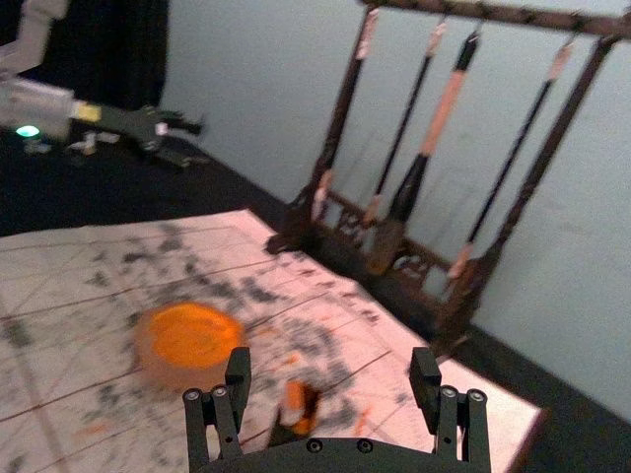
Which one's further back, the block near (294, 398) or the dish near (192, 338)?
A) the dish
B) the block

A

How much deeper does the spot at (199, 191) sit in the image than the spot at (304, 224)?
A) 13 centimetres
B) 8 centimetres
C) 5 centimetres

A

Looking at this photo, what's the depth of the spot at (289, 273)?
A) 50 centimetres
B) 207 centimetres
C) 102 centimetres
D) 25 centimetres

A

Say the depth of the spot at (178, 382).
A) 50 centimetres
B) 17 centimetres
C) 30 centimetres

C

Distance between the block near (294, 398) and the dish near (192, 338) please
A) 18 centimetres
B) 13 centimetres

B

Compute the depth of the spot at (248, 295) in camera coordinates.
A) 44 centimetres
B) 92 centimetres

A

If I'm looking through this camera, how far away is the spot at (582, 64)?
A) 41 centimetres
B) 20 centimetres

A

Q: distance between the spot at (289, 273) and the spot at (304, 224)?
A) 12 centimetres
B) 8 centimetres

B

